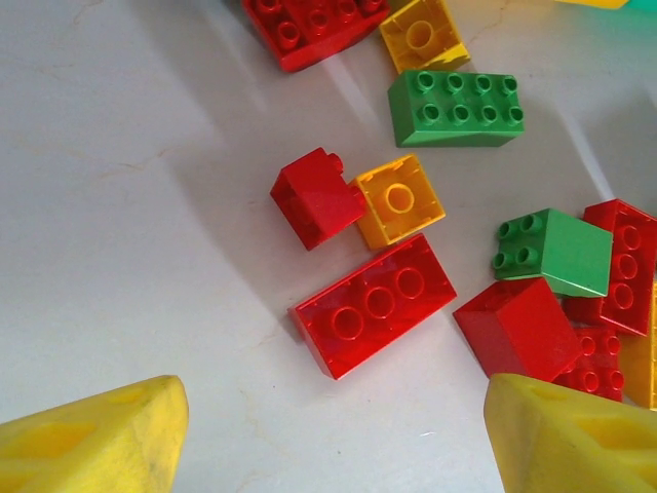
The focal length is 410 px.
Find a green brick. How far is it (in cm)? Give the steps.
Pixel: (548, 243)
Opposite edges: (549, 283), (560, 212)
Size in pixels = √((560 − 549)² + (283 − 212)²) = 72 px
True size ≈ 3.3 cm
Distance = focal length × true size ÷ size in pixels = 410 × 3.3 ÷ 72 = 18.8 cm
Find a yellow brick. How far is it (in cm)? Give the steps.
Pixel: (402, 200)
Opposite edges: (376, 169), (409, 234)
Size in pixels = √((409 − 376)² + (234 − 169)²) = 73 px
True size ≈ 3.1 cm
Distance = focal length × true size ÷ size in pixels = 410 × 3.1 ÷ 73 = 17.4 cm
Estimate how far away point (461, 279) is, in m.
0.199
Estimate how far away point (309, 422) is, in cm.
16.7
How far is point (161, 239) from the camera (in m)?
0.163
